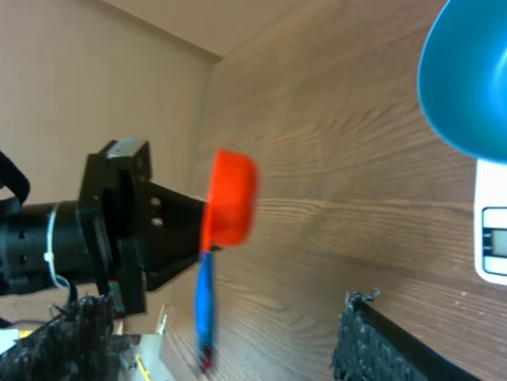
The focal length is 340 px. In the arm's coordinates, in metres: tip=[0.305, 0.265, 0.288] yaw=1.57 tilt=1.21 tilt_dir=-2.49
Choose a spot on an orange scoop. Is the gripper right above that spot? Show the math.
Orange scoop: at (229, 207)
Going straight down, the gripper lands: right of the picture
Gap right in the picture ≈ -0.077 m
Gap up in the picture ≈ 0.065 m
Picture right, in the arm's axes = (cos(yaw), sin(yaw)) = (cos(1.57), sin(1.57)) = (0.001, 1.000)
Picture up, in the arm's axes = (-sin(yaw), cos(yaw)) = (-1.000, 0.001)
Move = gap right × picture right + gap up × picture up = -0.077 × (0.001, 1.000) + 0.065 × (-1.000, 0.001) = (-0.065, -0.077) m
Target = tip + move = (0.305, 0.265) + (-0.065, -0.077) = (0.240, 0.188) m
Distance to move = √((-0.065)² + (-0.077)²) = 0.101 m
Lined up (within 0.02 m)? 0.101 ≥ 0.02, so no
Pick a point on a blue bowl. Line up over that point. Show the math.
Blue bowl: at (492, 85)
Going straight down, the gripper lands: right of the picture
Gap right in the picture ≈ 0.010 m (measured parallel to the ground, though from here the point appears left of the landing spot)
Gap up in the picture ≈ 0.184 m
Picture right, in the arm's axes = (cos(yaw), sin(yaw)) = (cos(1.57), sin(1.57)) = (0.001, 1.000)
Picture up, in the arm's axes = (-sin(yaw), cos(yaw)) = (-1.000, 0.001)
Move = gap right × picture right + gap up × picture up = 0.010 × (0.001, 1.000) + 0.184 × (-1.000, 0.001) = (-0.184, 0.010) m
Target = tip + move = (0.305, 0.265) + (-0.184, 0.010) = (0.121, 0.275) m
Distance to move = √((-0.184)² + 0.010²) = 0.184 m
Lined up before the move (within 0.02 m)? 0.184 ≥ 0.02, so no
